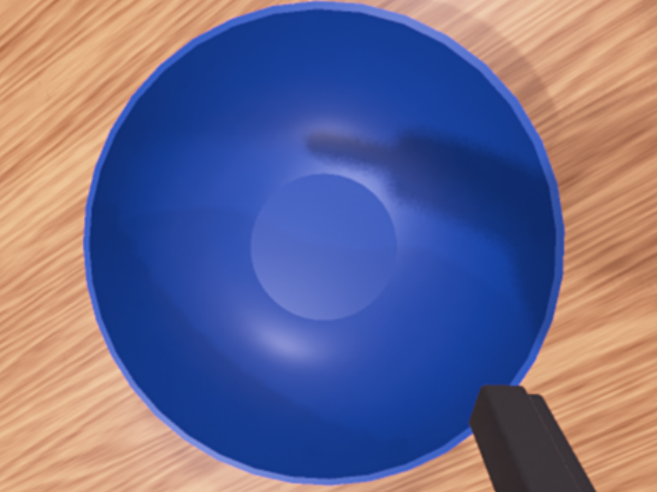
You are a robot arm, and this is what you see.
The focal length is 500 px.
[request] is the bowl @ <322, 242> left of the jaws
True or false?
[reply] False
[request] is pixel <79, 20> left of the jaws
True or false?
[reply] True
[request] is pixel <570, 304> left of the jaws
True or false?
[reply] False
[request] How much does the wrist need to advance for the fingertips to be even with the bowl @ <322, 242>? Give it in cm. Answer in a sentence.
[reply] Depth-wise, along the approach, the bowl @ <322, 242> lies in front of the fingers by 16.7 cm.
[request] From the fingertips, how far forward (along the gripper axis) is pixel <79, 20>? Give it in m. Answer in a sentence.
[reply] The fingertips would draw level with pixel <79, 20> after a forward move of 0.247 m.
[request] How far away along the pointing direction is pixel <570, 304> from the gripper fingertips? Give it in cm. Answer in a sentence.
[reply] Measured along the approach axis, the fingertips are short of pixel <570, 304> by 13.8 cm.
